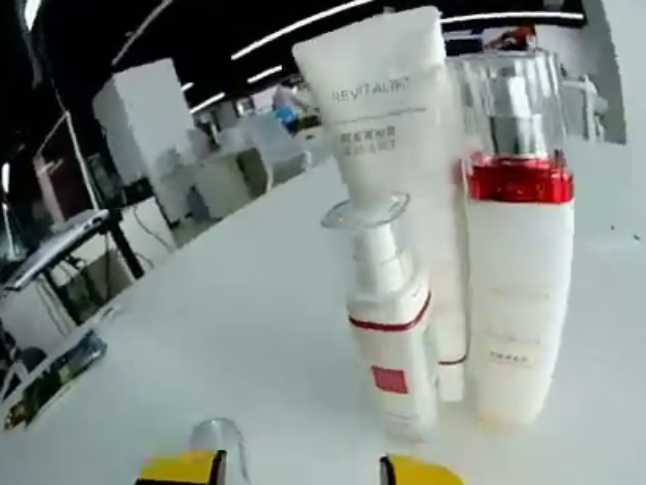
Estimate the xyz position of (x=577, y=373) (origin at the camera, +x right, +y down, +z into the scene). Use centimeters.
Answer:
(15.4, 6.8, 14.6)

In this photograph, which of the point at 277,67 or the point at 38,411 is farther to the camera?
the point at 277,67

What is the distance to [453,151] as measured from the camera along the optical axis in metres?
0.109

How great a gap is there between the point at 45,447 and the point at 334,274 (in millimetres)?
350

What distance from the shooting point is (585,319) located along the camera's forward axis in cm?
18.0

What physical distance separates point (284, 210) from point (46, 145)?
2.052 feet

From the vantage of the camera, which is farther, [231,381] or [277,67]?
[277,67]

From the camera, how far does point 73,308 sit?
4.074 feet

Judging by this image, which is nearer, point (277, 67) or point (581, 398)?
point (581, 398)

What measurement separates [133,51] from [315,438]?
4.941 metres

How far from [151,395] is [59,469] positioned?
11.8 cm

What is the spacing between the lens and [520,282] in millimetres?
101

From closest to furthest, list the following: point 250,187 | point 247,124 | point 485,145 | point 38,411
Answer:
point 485,145, point 38,411, point 247,124, point 250,187

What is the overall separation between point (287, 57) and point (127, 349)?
548.4 cm

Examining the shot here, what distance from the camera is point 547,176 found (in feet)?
0.278

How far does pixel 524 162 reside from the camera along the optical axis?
89mm

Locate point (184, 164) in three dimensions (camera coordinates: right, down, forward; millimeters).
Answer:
(-1640, -1002, 3750)

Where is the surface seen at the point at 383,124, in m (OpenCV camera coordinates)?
(0.022, -0.043, 0.114)

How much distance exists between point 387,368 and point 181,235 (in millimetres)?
3957

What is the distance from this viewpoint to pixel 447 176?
4.45 inches

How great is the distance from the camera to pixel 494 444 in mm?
128

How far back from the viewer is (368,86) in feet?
0.366

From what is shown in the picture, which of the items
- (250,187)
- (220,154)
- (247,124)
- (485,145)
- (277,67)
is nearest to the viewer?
(485,145)
